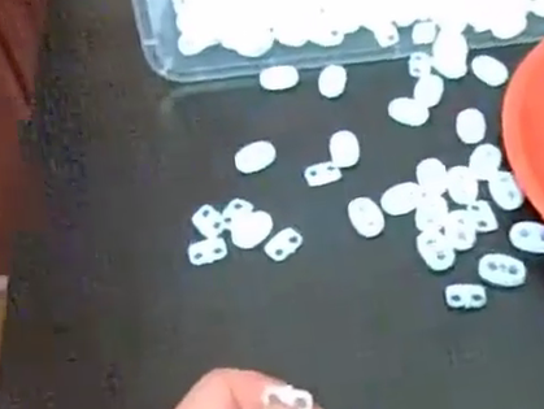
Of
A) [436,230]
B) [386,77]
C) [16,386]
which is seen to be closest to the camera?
[16,386]

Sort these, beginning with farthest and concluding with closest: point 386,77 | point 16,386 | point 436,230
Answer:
point 386,77
point 436,230
point 16,386

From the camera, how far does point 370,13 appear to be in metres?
0.49

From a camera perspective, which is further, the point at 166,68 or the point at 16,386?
the point at 166,68

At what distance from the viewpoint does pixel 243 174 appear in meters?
0.44

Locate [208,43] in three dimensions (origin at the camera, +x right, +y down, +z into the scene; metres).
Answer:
(-0.038, -0.097, 0.486)

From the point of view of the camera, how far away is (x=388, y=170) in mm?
429

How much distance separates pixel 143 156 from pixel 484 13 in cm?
22.1

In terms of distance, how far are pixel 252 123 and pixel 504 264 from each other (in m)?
0.16

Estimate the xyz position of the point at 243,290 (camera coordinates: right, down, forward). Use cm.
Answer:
(-1.4, 4.3, 40.4)

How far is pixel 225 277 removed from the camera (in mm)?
406

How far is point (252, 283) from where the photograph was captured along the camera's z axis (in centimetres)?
40.5

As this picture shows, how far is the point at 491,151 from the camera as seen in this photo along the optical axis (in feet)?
1.41

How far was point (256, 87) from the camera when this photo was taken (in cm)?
47.5

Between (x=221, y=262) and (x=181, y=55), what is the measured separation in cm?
14.1

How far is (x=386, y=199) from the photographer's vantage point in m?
0.42

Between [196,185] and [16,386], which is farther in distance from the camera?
[196,185]

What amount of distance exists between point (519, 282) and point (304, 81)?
17.5 centimetres

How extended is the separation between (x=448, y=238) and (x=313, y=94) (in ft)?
0.41

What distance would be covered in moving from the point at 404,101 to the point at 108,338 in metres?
0.21

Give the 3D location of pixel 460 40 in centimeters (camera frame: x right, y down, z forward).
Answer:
(11.2, -9.8, 47.3)

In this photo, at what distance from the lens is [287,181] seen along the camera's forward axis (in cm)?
43.6
